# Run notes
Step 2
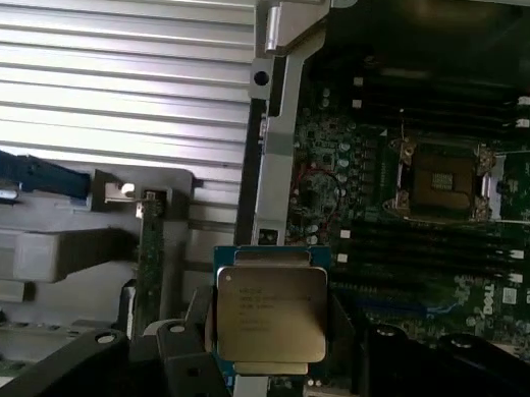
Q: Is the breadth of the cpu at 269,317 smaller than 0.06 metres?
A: yes
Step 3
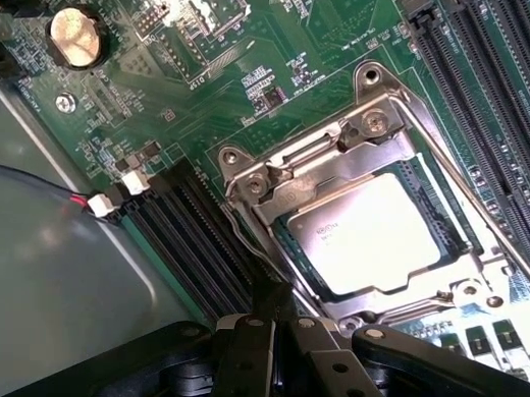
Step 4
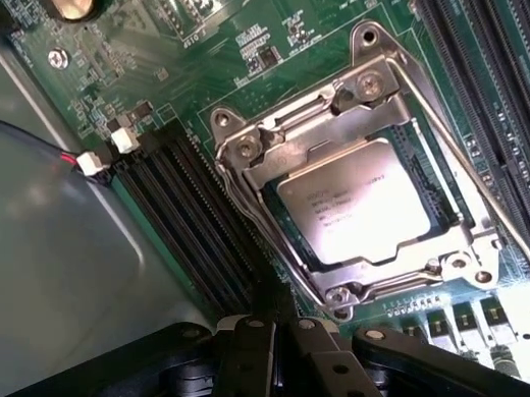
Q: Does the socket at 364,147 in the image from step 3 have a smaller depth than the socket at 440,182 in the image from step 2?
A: yes
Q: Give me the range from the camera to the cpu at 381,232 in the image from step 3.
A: about 0.138 metres
